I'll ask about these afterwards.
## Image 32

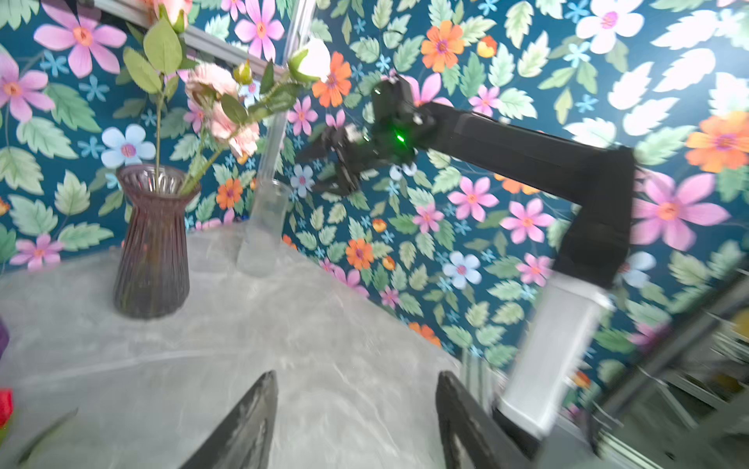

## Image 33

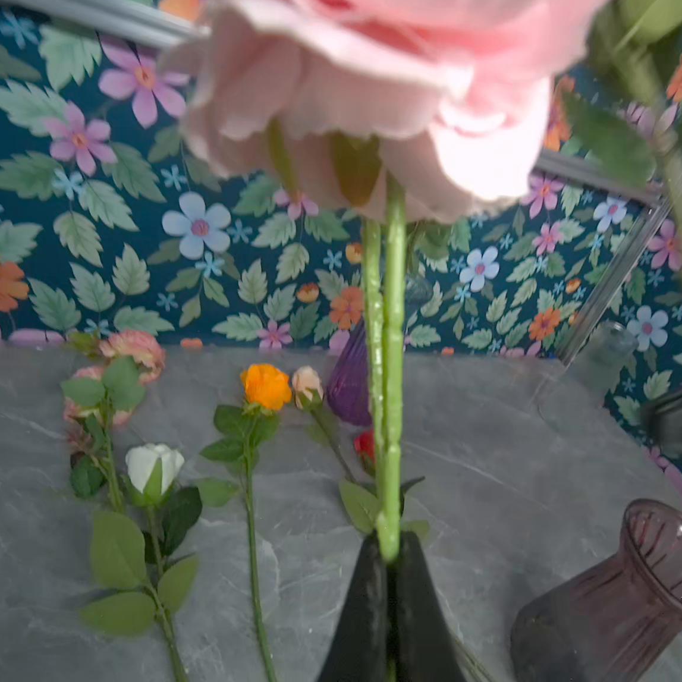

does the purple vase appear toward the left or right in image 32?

left

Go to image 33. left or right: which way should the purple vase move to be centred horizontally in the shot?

left

